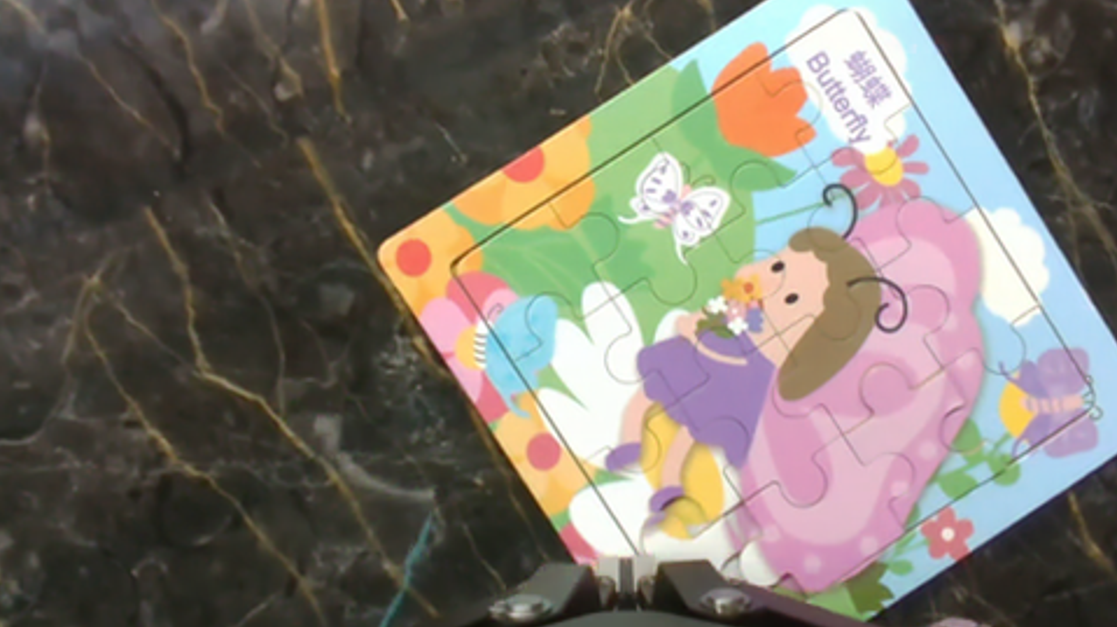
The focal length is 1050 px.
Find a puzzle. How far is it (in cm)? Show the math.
Position in the image: (768, 334)
Opposite edges: (530, 490), (1017, 181)
Span in the image = √((1017 - 530)² + (490 - 181)²) = 577 px
True span ≈ 14.7 cm
Depth = focal length · true span / span in the image = 1050 · 14.7 / 577 = 26.8 cm
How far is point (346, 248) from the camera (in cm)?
26.2
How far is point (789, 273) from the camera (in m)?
0.268
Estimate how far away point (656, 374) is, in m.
0.266
